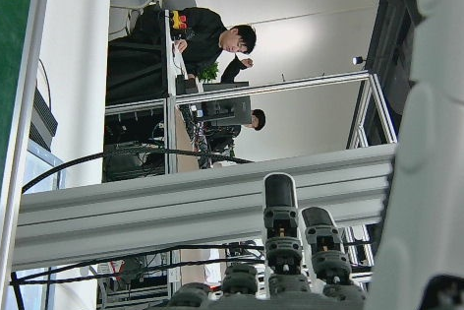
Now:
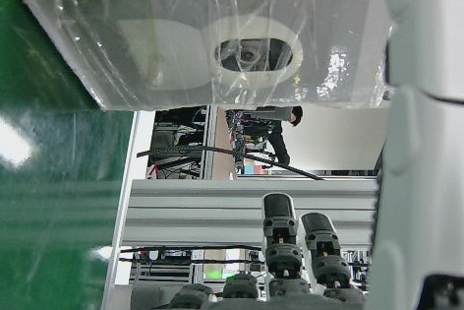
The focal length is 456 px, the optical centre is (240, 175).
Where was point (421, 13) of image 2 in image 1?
moved
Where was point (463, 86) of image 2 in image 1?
moved
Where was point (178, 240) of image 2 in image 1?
[108, 250]
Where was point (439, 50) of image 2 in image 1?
moved
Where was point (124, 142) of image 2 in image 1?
out of view
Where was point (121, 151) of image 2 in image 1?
out of view
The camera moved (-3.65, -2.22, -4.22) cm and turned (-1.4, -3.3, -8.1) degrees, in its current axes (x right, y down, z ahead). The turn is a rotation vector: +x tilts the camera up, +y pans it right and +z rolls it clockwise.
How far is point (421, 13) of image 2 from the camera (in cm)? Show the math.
Same point in image 1: it moved, so can't triangulate
Depth ≈ 7.2 cm
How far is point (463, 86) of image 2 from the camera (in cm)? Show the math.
Same point in image 1: it moved, so can't triangulate
Depth ≈ 6.7 cm
